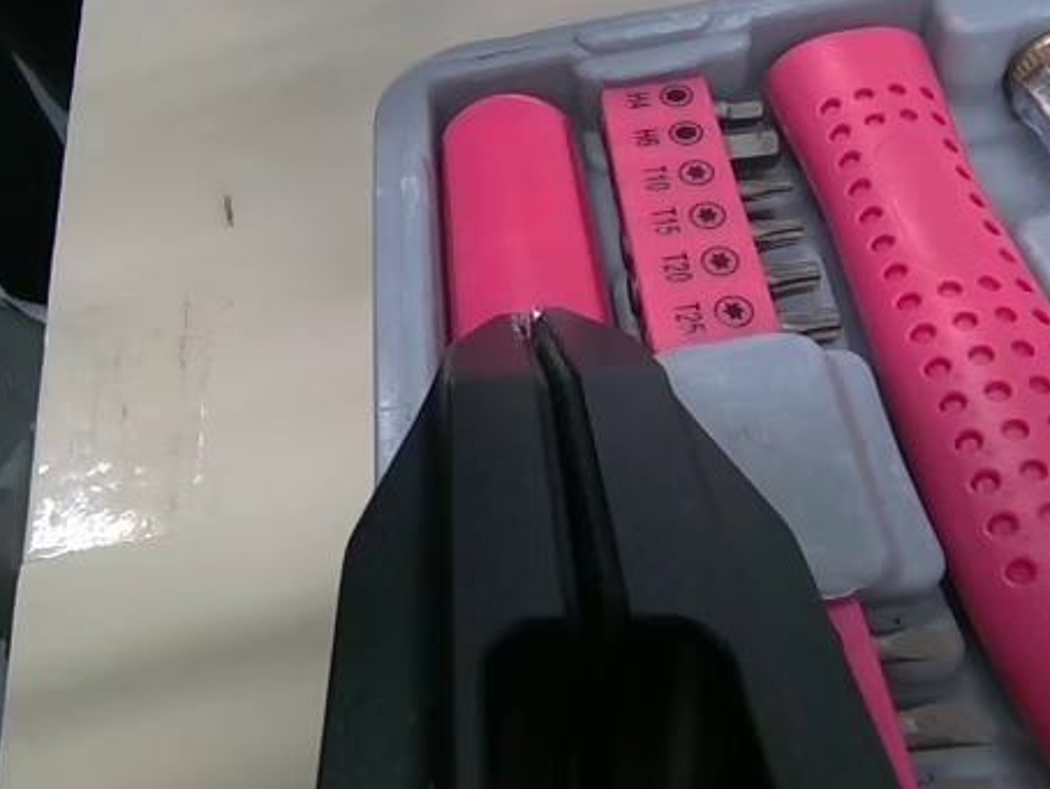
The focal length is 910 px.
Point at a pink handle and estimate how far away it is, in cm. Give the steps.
Pixel: (521, 244)
Opposite edges: (445, 221), (585, 204)
Span in pixels = sqrt((585 - 445)^2 + (221 - 204)^2) = 141 px
True span ≈ 2.0 cm
Distance = focal length * true span / span in pixels = 910 * 2.0 / 141 = 12.9 cm
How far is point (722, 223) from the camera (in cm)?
11.9
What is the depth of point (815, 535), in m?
0.092
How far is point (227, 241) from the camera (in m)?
0.151
